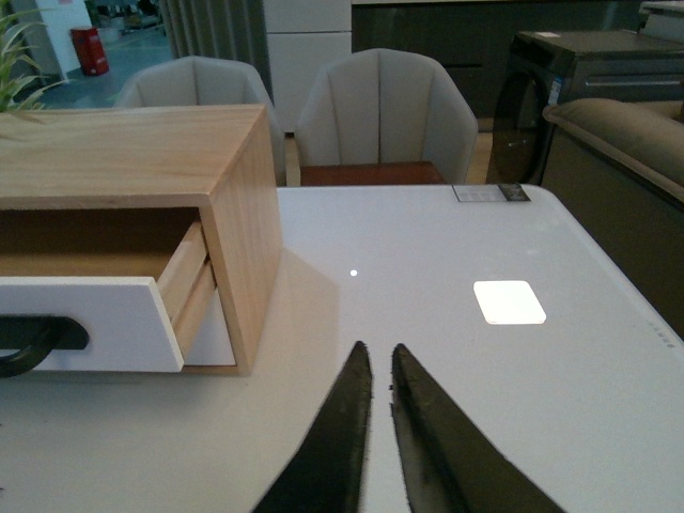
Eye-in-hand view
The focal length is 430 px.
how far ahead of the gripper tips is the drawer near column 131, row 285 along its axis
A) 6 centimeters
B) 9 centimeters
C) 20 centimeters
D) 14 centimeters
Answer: D
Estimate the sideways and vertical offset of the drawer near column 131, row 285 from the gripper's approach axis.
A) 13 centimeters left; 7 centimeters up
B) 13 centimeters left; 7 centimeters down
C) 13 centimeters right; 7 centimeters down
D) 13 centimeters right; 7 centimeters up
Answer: B
